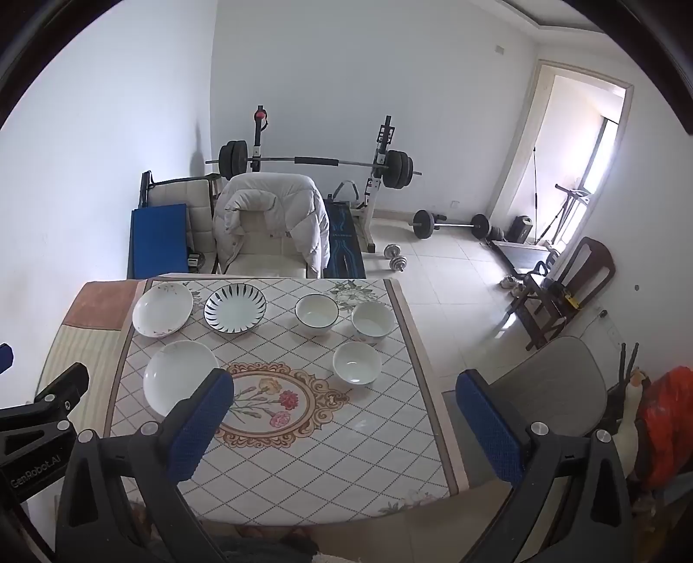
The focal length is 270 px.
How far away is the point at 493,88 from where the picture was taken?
1663 mm

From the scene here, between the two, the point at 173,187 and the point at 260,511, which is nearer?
the point at 260,511

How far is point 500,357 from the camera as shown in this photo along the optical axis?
161.6cm

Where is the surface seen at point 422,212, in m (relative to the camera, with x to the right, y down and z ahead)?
(0.743, -0.780, 2.392)

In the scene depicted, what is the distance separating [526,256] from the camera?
253.6 cm

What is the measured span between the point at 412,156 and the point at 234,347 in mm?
2316

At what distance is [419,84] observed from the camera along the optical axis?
1.692 meters

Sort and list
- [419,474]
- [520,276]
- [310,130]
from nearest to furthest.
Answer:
[419,474] < [310,130] < [520,276]

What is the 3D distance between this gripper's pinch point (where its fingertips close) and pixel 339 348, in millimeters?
501

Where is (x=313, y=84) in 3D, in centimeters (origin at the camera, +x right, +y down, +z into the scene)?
(-24.4, -168.7, 165.3)

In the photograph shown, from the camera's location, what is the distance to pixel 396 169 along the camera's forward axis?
6.114 ft

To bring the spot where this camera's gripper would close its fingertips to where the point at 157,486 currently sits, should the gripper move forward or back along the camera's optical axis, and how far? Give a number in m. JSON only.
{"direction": "back", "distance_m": 0.087}

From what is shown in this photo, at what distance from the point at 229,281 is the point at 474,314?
176.0 cm

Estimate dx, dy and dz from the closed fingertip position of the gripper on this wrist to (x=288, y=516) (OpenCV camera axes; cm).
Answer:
(-10.8, 39.3, 24.6)

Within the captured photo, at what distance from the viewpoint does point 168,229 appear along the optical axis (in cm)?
106.8

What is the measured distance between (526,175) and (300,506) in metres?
3.346

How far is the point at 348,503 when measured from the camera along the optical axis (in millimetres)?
411

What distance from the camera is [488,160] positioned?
7.338 ft

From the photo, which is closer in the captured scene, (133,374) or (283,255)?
(133,374)

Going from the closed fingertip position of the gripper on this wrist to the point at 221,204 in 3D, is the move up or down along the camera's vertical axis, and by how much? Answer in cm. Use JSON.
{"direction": "up", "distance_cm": 46.9}

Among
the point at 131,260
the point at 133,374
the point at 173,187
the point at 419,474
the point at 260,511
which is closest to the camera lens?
the point at 260,511

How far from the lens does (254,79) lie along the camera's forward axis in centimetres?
154.2

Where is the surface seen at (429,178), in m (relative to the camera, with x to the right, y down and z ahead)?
(0.848, -1.155, 2.387)

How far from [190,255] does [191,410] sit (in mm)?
1395

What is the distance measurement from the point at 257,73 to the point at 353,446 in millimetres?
2429

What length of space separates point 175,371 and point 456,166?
277.0 centimetres

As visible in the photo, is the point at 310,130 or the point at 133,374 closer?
the point at 133,374
